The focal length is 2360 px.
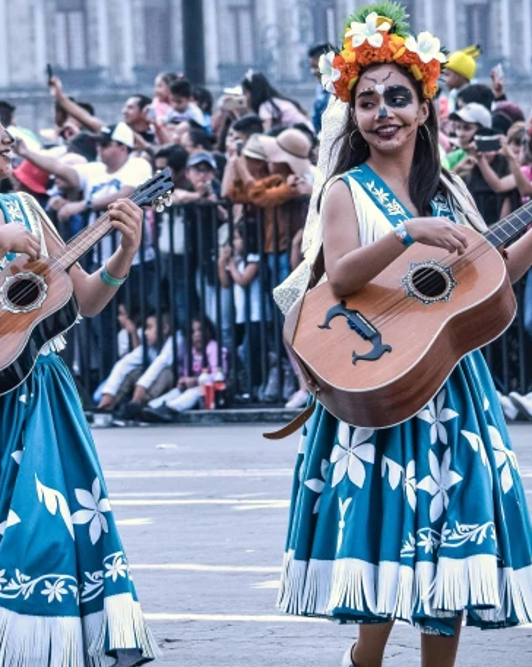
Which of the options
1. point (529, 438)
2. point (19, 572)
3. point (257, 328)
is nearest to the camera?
point (19, 572)

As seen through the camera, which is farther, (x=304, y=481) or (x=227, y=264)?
(x=227, y=264)

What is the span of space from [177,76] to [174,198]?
3.47m

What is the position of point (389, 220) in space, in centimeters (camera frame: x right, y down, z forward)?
(34, -31, 652)

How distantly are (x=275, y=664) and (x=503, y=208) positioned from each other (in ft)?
26.3

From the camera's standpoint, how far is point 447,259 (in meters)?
6.53

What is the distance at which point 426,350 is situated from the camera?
6.31 metres

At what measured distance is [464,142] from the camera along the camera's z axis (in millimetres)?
15868

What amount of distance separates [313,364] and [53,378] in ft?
2.38

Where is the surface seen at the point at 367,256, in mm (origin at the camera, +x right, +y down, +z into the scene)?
(275, -207, 6385)

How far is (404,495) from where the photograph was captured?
20.6ft

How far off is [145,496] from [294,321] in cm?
571

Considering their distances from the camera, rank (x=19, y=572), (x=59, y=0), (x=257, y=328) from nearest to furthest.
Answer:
(x=19, y=572), (x=257, y=328), (x=59, y=0)

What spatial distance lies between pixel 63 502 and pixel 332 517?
816 millimetres

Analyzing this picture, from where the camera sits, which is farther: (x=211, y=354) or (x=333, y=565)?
(x=211, y=354)

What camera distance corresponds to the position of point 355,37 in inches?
266

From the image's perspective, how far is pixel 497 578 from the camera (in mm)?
6244

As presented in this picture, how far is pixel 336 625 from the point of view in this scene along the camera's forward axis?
27.5 ft

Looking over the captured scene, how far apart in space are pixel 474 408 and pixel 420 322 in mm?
276

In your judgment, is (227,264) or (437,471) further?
(227,264)

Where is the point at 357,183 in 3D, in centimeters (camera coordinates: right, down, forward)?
(26, -42, 661)

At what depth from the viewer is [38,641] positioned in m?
5.87

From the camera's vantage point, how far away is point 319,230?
22.2 feet
